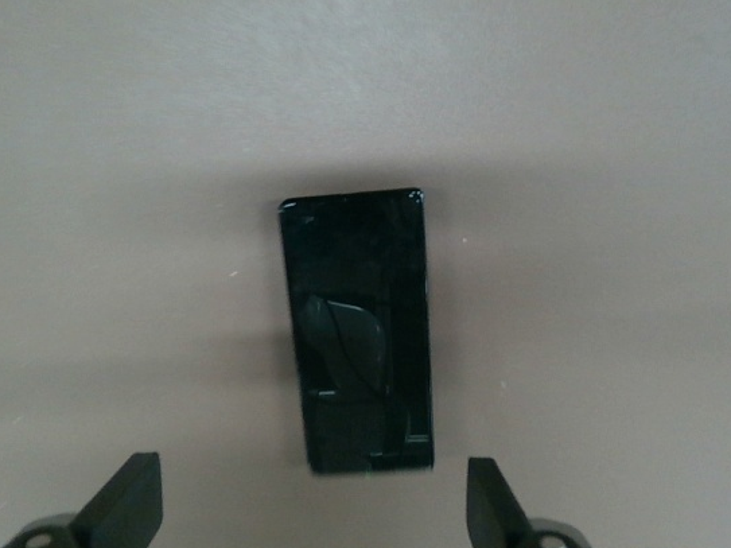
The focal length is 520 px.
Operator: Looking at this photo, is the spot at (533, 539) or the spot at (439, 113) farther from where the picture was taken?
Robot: spot at (439, 113)
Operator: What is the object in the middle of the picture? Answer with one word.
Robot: Phone
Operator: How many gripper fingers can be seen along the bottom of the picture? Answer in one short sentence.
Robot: There are two gripper fingers.
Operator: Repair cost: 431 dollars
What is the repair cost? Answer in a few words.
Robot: 431 dollars
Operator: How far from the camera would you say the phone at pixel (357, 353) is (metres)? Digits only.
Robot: 0.275
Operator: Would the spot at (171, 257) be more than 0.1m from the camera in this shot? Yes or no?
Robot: Yes.
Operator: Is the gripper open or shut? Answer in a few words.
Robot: It is open
